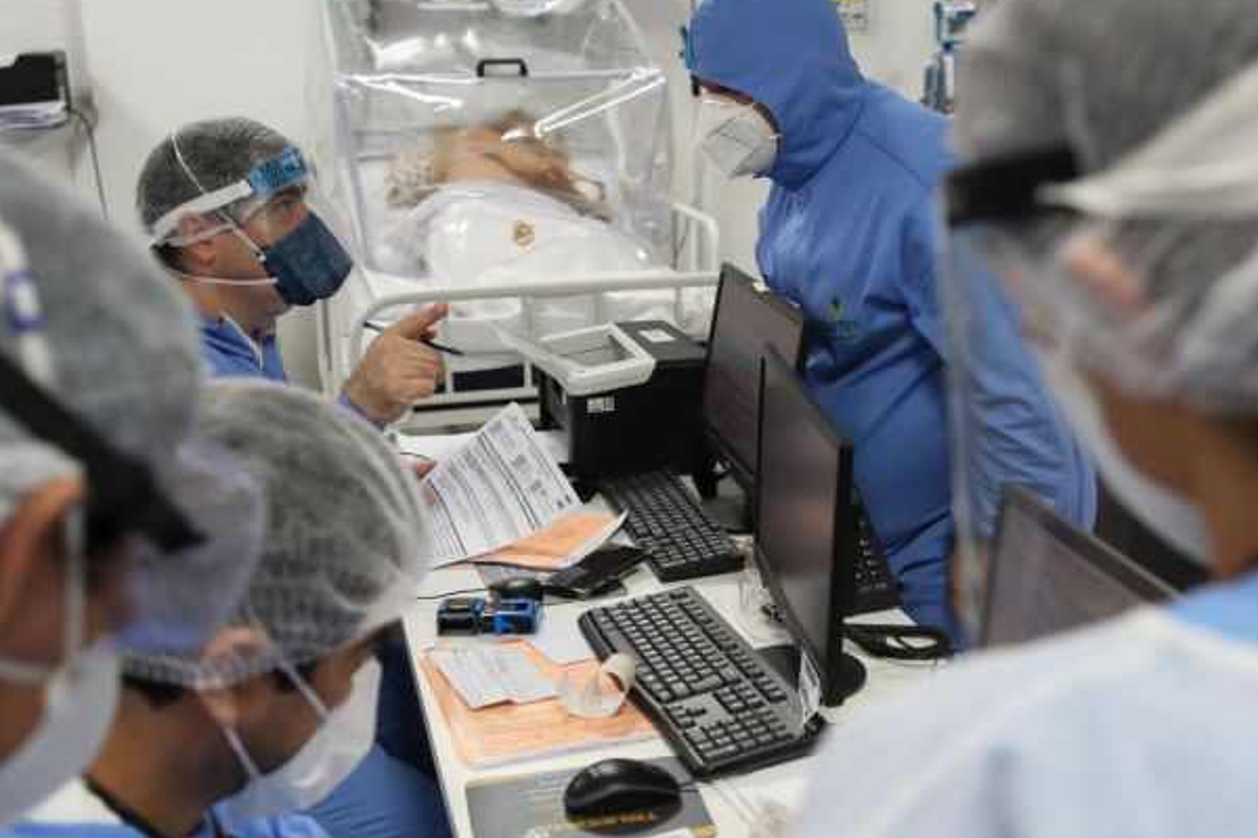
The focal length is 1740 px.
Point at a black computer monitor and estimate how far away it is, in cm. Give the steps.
Location: (806, 522)
Opposite edges: (772, 346), (833, 704)
Size in pixels = sqrt((833 - 772)**2 + (704 - 346)**2) = 363 px
Physical size ~ 29.7 cm
Depth = focal length * physical size / size in pixels = 1740 * 29.7 / 363 = 142.4 cm
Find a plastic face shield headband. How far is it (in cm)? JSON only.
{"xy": [122, 493], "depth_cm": 61.7}
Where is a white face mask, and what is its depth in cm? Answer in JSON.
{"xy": [55, 725], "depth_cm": 65.4}
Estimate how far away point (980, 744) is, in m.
0.502
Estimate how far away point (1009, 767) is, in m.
0.496
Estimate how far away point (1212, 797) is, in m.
0.479
